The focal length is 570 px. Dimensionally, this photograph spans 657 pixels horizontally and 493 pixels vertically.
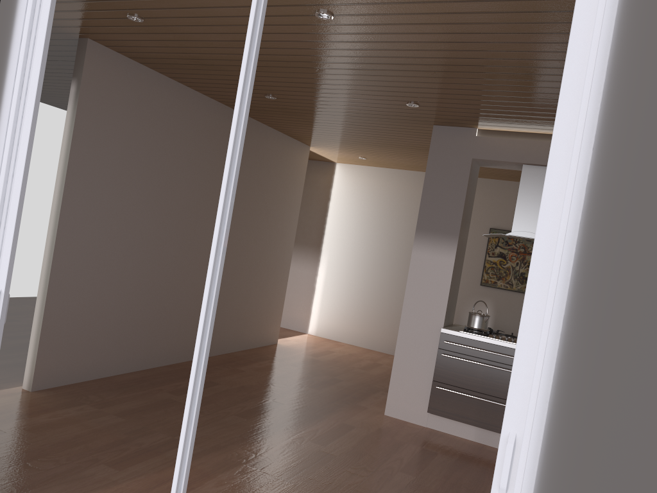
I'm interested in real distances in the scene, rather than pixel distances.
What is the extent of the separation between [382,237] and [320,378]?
2.89 metres

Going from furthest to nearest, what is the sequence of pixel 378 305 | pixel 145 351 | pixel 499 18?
pixel 378 305
pixel 145 351
pixel 499 18

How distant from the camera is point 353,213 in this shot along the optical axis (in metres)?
8.68

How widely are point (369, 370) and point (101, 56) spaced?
458 centimetres

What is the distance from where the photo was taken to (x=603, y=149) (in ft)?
4.84

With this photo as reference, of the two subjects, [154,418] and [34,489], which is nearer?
[34,489]

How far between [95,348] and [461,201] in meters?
3.40

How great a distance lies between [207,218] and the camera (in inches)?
233

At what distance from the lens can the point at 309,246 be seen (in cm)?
896

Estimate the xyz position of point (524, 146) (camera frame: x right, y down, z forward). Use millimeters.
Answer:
(1678, -854, 4872)

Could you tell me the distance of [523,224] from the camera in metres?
4.91

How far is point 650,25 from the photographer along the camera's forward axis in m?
1.45

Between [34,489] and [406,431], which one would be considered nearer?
[34,489]

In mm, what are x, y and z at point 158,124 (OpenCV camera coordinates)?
(-1516, -1087, 5062)

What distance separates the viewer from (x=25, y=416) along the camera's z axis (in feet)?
12.6

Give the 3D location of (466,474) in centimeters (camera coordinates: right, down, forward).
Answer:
(99, 165, 411)

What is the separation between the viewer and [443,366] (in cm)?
497

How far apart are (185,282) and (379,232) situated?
357cm

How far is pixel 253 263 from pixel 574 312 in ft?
18.3

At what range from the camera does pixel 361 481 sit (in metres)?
3.69

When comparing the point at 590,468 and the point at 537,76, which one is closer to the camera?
the point at 590,468

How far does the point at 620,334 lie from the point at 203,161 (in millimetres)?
4839

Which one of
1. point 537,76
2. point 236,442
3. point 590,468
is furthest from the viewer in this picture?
point 236,442
